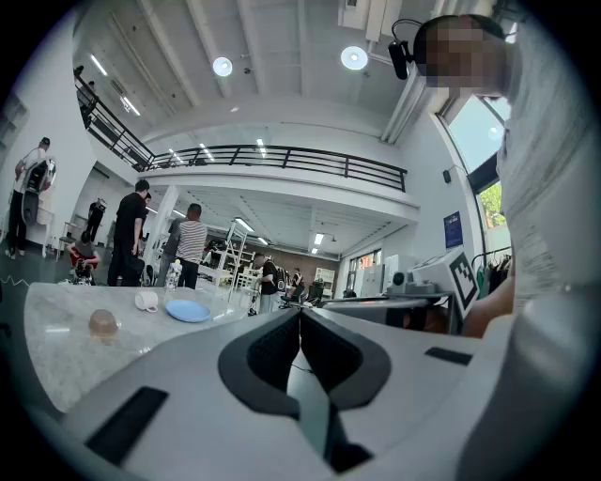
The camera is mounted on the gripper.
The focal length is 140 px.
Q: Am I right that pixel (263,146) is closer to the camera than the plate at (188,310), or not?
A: no
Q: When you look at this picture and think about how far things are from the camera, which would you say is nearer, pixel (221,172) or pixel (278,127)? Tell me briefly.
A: Going with pixel (221,172).
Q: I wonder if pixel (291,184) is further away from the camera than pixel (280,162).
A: no
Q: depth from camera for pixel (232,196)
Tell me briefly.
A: Its depth is about 3.14 meters.
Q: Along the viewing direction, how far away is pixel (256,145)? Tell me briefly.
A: It's about 2.86 meters away.
